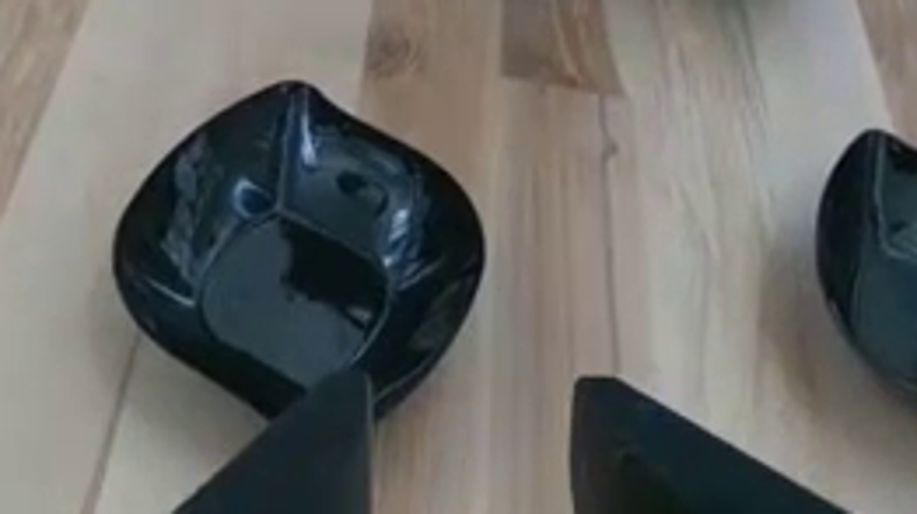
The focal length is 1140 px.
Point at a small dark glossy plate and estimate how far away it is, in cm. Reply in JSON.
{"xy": [299, 232], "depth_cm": 29.0}
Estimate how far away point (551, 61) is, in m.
0.371
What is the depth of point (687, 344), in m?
0.305
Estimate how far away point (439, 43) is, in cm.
36.8
